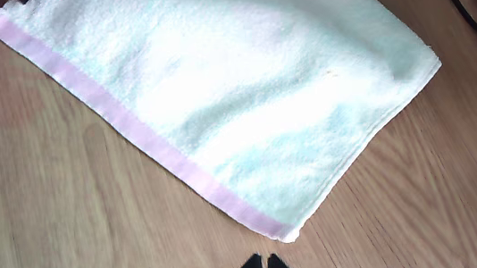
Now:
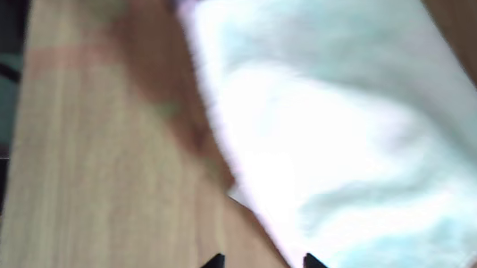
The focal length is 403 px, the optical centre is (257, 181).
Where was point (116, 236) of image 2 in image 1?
[10, 202]
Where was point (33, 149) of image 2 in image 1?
out of view
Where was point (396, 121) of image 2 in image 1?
[268, 24]
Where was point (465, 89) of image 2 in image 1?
out of view
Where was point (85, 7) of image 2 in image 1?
out of view
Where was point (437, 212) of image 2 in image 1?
[329, 98]
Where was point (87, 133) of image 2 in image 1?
out of view
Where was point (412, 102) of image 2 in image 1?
[284, 3]
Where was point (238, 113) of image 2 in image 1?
[106, 55]
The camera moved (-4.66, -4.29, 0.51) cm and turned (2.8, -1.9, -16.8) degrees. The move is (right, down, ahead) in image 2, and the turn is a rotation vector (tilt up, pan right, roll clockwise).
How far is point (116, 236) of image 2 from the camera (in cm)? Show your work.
Match in image 1: (10, 202)
Lens distortion: small
Corrected for the turn = (10, 202) rotated by (-2.8, 1.9, 16.8) degrees = (30, 152)
Parallax in x = 30 − 116 = -86 px
Pixels from centre = 30 − 257 = -227 px
Depth = (focal length × move right − pixels from centre × move ahead) ÷ parallax = (403 × (-4.66) − (-227) × 0.51) ÷ (-86) = (-1877.98 − (-115.77)) ÷ (-86) = -1762.21 ÷ (-86) = 20.5 cm
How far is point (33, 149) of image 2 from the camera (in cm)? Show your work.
Match in image 1: out of view, so can't triangulate
Depth ≈ 21.0 cm
